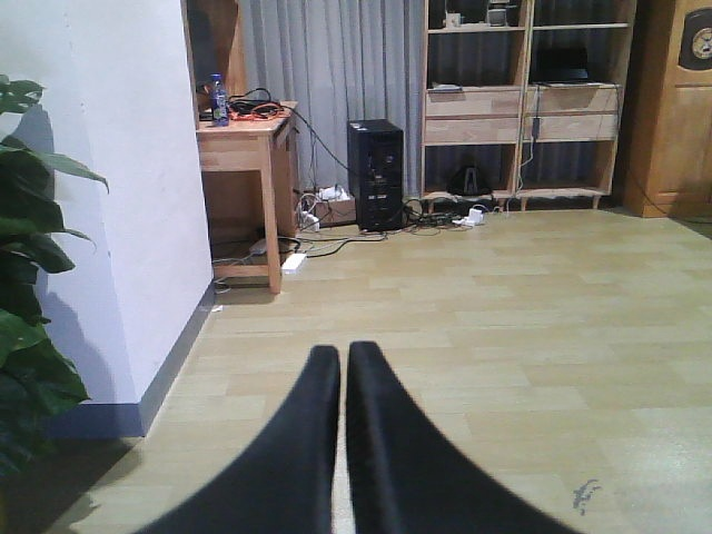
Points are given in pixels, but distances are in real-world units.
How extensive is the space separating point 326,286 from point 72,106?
4.734 ft

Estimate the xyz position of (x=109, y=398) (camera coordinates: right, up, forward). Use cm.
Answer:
(-62.7, -41.7, 149.6)

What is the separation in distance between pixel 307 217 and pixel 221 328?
127.4 cm

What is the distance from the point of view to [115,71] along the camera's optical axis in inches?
56.05

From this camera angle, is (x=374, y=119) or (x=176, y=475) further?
(x=374, y=119)

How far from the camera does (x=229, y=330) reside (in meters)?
2.116

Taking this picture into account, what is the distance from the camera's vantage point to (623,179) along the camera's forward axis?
138.77 inches

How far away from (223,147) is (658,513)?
1.832 m

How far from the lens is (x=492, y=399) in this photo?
5.436 ft

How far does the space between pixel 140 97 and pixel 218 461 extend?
1030 mm

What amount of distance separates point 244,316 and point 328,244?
0.920 meters

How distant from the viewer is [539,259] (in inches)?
108.04

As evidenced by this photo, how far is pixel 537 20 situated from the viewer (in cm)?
334.6

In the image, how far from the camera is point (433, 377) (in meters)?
1.778

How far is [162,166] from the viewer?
5.794 feet

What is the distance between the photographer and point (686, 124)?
3.145 m

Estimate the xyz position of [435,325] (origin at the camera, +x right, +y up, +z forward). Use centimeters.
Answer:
(35.4, -31.2, 210.8)

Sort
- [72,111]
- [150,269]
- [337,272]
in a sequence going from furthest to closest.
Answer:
1. [337,272]
2. [150,269]
3. [72,111]

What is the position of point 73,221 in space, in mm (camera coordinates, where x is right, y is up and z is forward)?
(-648, 53, 1339)

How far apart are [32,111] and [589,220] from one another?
9.787 ft

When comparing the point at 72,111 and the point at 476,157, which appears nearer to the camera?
the point at 72,111

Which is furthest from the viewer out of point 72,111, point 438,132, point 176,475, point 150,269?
point 438,132

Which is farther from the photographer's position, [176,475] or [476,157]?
[476,157]
